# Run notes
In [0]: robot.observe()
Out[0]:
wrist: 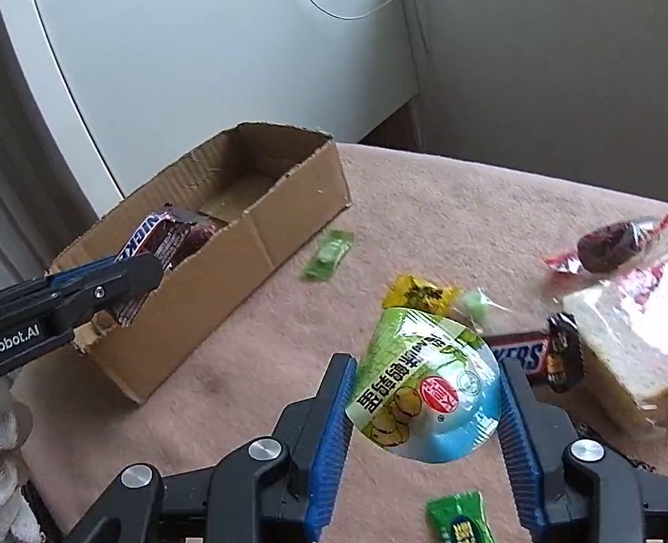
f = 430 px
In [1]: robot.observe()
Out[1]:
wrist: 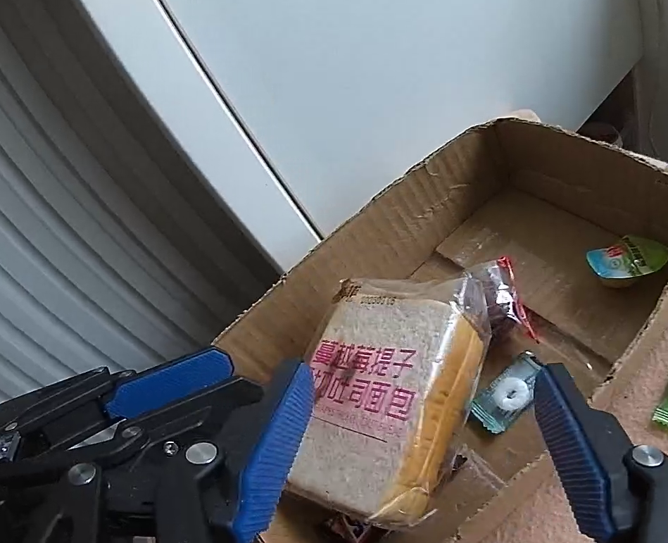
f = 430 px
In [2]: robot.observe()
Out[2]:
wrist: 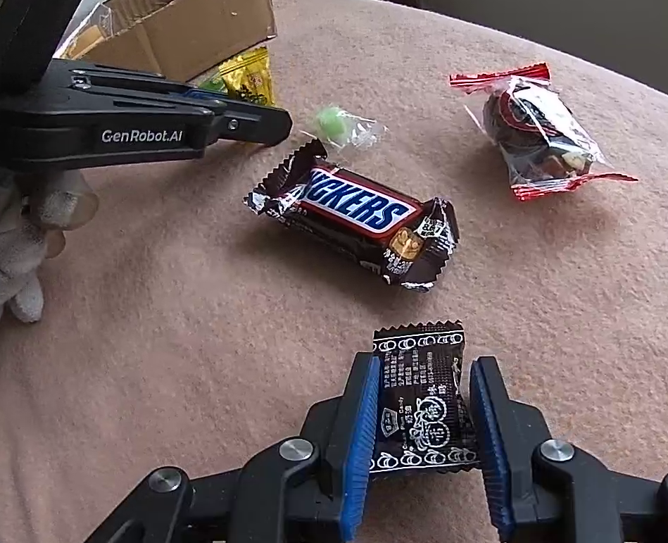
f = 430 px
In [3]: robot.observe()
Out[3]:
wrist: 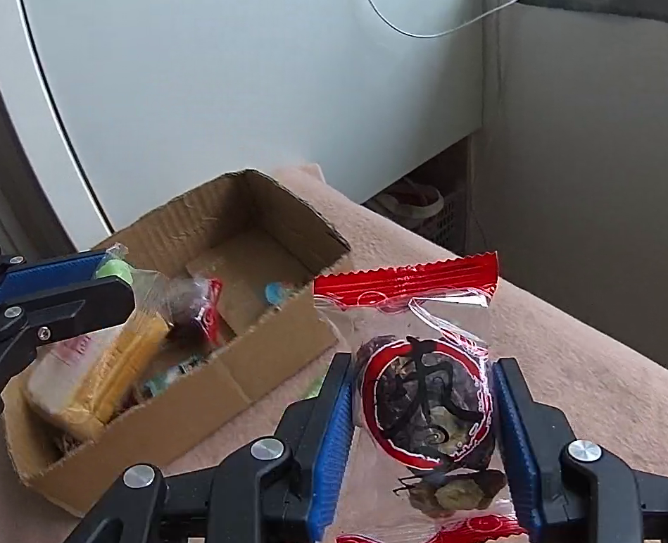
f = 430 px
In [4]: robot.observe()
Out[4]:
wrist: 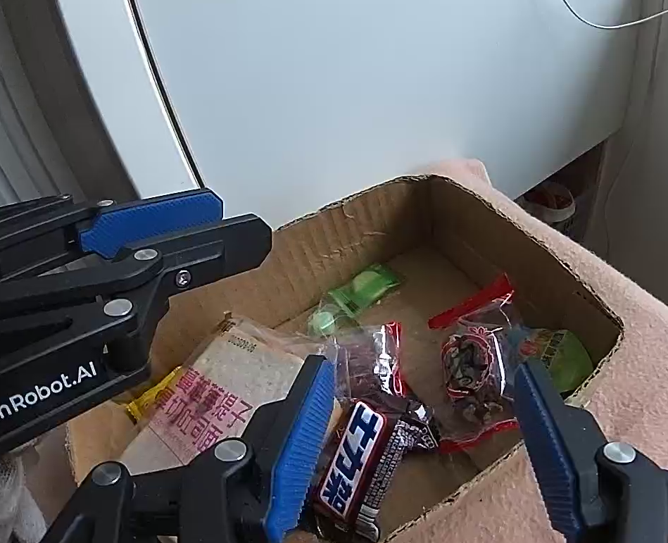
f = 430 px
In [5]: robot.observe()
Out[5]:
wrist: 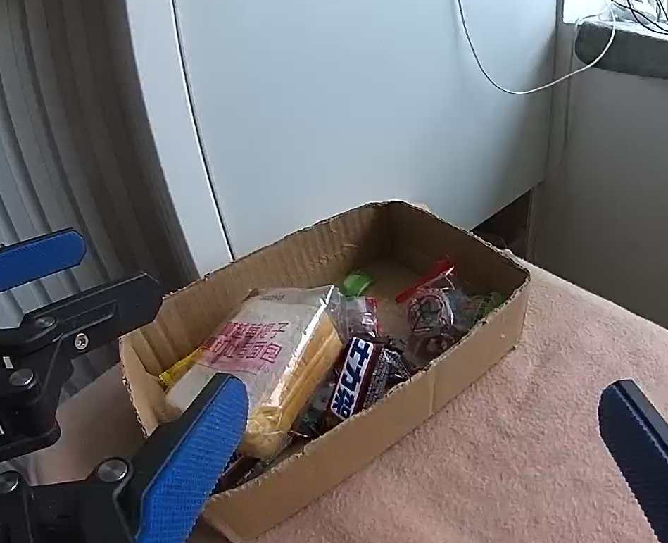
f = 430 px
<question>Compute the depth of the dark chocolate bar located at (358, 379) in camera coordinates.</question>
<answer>around 248 mm</answer>
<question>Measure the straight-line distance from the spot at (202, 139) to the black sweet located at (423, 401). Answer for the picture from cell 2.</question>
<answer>around 113 mm</answer>
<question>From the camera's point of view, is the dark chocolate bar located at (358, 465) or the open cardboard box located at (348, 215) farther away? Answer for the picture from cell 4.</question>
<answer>the open cardboard box</answer>
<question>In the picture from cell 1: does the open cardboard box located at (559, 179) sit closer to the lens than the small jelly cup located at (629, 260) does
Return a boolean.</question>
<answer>false</answer>
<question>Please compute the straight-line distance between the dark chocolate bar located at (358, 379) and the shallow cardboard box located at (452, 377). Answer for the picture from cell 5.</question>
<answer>around 54 mm</answer>
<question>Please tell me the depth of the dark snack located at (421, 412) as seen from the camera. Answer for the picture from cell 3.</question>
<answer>around 94 mm</answer>
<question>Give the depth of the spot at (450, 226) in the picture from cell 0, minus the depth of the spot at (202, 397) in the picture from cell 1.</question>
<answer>182 mm</answer>
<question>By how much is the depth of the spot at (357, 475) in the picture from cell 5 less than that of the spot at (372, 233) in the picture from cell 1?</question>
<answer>38 mm</answer>
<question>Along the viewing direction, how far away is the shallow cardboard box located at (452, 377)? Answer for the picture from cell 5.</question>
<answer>around 238 mm</answer>
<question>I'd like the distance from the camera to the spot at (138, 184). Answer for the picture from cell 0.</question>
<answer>around 463 mm</answer>
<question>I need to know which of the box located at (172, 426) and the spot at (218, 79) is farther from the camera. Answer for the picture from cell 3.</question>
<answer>the spot at (218, 79)</answer>
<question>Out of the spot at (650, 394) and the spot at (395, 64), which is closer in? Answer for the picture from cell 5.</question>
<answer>the spot at (650, 394)</answer>
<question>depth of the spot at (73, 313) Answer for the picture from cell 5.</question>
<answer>around 111 mm</answer>
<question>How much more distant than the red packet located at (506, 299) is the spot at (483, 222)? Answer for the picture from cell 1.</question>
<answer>around 73 mm</answer>
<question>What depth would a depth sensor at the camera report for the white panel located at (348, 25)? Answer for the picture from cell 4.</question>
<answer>around 266 mm</answer>
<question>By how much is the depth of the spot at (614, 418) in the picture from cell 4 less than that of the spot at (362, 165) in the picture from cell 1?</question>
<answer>155 mm</answer>
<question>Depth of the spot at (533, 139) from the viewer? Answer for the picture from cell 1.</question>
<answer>around 243 mm</answer>
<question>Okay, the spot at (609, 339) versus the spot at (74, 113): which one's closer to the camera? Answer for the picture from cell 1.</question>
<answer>the spot at (609, 339)</answer>
